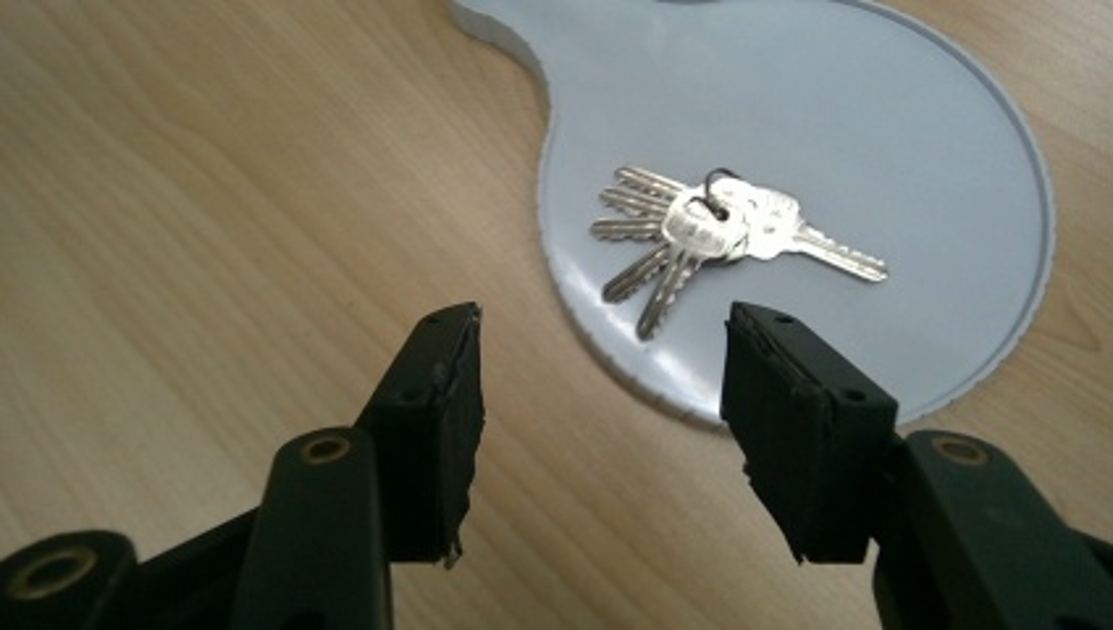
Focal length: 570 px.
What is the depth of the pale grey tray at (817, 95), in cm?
18.6
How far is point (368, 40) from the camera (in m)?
0.24
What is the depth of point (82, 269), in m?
0.23
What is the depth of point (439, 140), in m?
0.23
